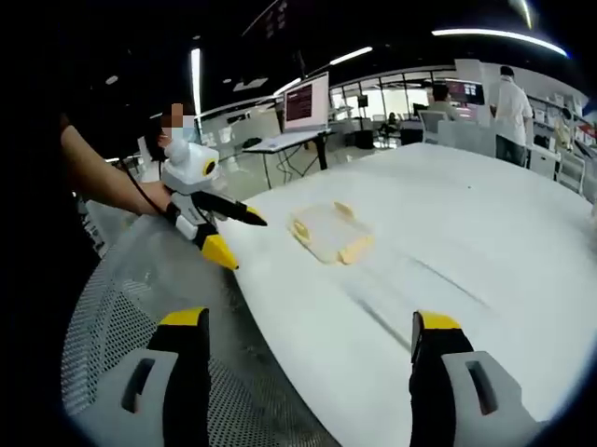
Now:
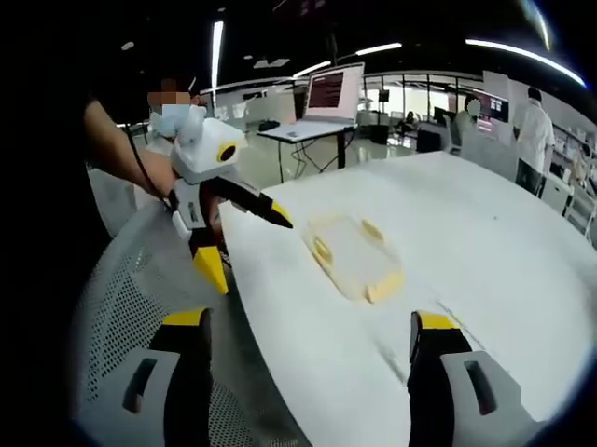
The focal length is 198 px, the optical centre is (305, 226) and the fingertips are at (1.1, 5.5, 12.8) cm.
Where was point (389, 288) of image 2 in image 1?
[360, 251]
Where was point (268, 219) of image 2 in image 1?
[245, 221]
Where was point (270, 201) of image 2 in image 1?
[244, 206]
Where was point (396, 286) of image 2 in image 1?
[368, 249]
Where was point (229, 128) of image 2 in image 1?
[213, 150]
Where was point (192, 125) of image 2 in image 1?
[180, 148]
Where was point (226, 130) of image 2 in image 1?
[209, 151]
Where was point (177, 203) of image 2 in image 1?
[178, 211]
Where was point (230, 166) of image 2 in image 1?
[211, 180]
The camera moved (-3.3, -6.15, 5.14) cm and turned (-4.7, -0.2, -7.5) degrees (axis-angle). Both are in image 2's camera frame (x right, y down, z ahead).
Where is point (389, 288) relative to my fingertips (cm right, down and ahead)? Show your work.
Match in image 1: (360, 251)
Lens distortion: too large to triangulate
Depth ≈ 25.2 cm
Right of the camera ≈ 11.8 cm
Down from the camera ≈ 8.8 cm
From the fingertips = (right, down, depth) − fingertips = (11.8, 8.8, 25.2) − (1.1, 5.5, 12.8) = (10.7, 3.3, 12.4) cm
Is that point where the fingertips would close? no
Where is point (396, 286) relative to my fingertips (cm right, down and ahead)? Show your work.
Match in image 1: (368, 249)
Lens distortion: too large to triangulate
Depth ≈ 25.3 cm
Right of the camera ≈ 13.1 cm
Down from the camera ≈ 8.6 cm
From the fingertips = (right, down, depth) − fingertips = (13.1, 8.6, 25.3) − (1.1, 5.5, 12.8) = (12.0, 3.1, 12.5) cm
Is that point where the fingertips would close? no
